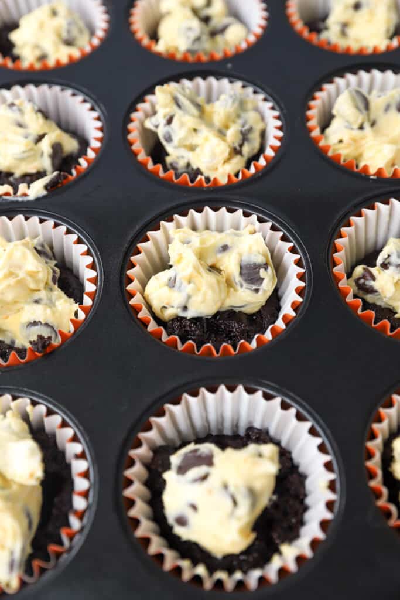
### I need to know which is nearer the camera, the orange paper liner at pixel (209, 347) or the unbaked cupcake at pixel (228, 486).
the unbaked cupcake

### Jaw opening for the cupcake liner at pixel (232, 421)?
70 millimetres

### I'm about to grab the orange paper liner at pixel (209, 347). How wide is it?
58 millimetres

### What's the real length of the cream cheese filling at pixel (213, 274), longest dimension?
48 millimetres

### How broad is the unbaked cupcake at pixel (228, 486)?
68 millimetres

